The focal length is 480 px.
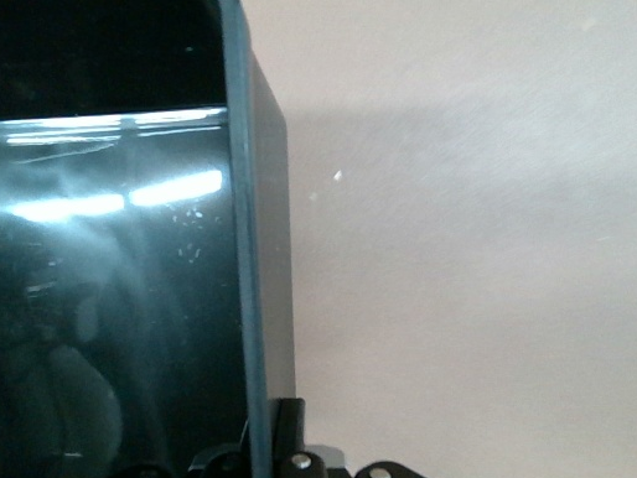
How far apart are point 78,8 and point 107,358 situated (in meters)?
0.15

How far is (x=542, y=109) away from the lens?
258mm

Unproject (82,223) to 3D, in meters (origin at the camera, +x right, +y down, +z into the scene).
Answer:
(-0.100, -0.007, 0.200)

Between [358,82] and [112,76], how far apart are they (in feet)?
0.47

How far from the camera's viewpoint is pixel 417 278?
0.869 ft

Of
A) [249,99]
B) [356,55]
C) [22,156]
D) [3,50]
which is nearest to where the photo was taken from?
[249,99]

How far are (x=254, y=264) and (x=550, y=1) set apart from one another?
0.801 ft

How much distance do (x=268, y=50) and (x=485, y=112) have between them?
120mm

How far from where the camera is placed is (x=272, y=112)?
0.13m

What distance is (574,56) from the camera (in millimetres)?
256

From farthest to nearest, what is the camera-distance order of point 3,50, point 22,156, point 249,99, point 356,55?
1. point 356,55
2. point 22,156
3. point 3,50
4. point 249,99

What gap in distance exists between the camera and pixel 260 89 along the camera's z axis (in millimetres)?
107

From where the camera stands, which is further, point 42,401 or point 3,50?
point 42,401

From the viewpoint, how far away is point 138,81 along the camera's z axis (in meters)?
0.15

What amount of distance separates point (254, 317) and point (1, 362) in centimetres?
17.5

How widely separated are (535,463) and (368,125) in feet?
0.70

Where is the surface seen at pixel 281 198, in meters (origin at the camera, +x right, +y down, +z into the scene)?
(-0.012, -0.013, 0.156)

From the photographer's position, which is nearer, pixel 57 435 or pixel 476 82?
pixel 57 435

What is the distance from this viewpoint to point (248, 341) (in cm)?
9.8

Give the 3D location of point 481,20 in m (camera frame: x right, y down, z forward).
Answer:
(0.086, -0.115, 0.255)

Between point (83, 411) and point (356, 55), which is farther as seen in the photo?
point (356, 55)

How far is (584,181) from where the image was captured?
0.26 m

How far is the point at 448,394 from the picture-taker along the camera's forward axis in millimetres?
270
